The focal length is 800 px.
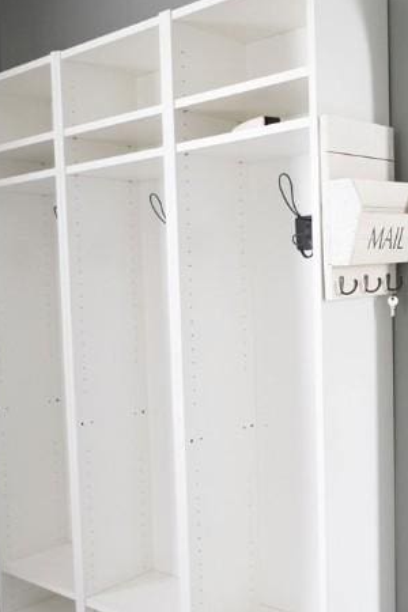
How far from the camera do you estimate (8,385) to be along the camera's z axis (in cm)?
274

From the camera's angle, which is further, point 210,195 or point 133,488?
point 133,488

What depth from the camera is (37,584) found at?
8.42 feet

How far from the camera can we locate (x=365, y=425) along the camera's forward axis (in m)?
1.92

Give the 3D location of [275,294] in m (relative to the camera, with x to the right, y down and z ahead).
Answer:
(0.20, -0.03, 2.26)

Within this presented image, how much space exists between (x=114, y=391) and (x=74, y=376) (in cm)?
17

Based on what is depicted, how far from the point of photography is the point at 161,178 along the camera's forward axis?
2536 millimetres

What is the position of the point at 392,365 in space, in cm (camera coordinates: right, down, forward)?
(47, 15, 200)

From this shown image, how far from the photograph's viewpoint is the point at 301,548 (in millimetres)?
2234

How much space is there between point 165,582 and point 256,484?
0.49 meters

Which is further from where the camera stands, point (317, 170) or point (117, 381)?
point (117, 381)

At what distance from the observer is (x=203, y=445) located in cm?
215

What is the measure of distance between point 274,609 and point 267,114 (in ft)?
4.60

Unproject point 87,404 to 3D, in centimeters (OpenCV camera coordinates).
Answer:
(-35, 30, 243)

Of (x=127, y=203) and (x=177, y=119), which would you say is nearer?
(x=177, y=119)

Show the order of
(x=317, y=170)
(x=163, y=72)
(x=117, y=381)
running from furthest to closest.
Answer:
(x=117, y=381) → (x=163, y=72) → (x=317, y=170)

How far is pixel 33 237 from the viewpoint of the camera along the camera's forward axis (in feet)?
9.27

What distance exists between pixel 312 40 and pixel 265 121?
25 cm

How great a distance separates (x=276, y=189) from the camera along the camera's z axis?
2.24m

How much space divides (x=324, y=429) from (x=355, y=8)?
966mm

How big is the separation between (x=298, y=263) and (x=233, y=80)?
550mm

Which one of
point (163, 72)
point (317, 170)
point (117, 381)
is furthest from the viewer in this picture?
point (117, 381)

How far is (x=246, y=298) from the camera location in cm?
230
